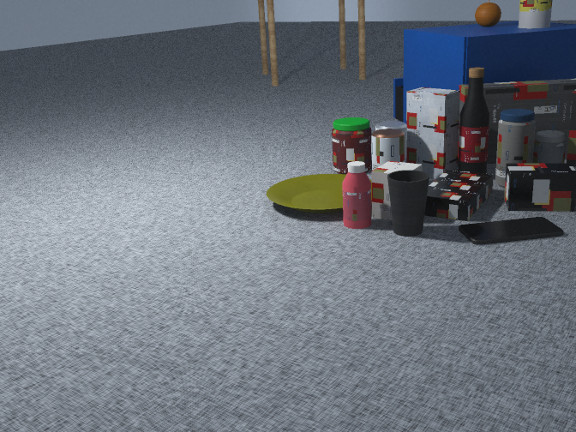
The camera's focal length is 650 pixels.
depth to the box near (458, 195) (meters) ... 1.17
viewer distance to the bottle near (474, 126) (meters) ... 1.32
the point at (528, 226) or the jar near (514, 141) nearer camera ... point at (528, 226)
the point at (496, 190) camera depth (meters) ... 1.30
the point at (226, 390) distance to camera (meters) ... 0.71
